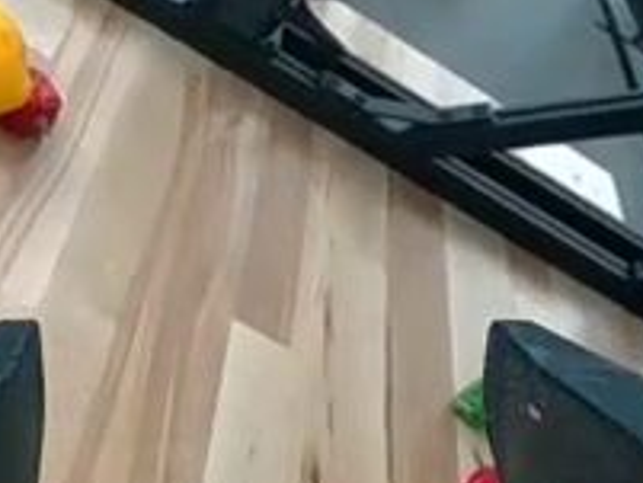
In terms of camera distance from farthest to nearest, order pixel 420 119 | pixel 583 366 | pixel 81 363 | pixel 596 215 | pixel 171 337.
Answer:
pixel 596 215
pixel 420 119
pixel 171 337
pixel 81 363
pixel 583 366

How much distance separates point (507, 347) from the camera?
0.106 m

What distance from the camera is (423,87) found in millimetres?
760

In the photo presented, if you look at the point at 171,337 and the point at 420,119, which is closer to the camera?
the point at 171,337

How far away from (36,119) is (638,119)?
36.7 cm

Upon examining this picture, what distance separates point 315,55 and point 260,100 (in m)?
0.058

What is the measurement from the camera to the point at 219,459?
42.9 cm

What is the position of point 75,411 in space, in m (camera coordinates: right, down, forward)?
(-0.097, 0.066, 0.399)

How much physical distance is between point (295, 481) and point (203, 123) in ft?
0.733

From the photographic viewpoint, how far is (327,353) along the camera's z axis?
517 millimetres

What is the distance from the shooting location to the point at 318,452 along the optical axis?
1.530ft

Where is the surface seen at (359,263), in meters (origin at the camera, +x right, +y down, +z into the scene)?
(0.019, 0.012, 0.584)

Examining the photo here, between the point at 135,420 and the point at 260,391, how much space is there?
0.073 meters

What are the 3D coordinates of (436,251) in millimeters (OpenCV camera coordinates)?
(67, 5, 642)

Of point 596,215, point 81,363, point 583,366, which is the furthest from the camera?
point 596,215

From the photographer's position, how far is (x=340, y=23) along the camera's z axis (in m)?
0.754

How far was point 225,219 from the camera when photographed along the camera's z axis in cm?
53.7

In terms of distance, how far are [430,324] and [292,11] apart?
8.76 inches

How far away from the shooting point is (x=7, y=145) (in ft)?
1.550

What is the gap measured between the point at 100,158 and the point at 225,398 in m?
0.140

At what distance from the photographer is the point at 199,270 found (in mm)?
497

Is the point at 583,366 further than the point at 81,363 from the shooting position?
No
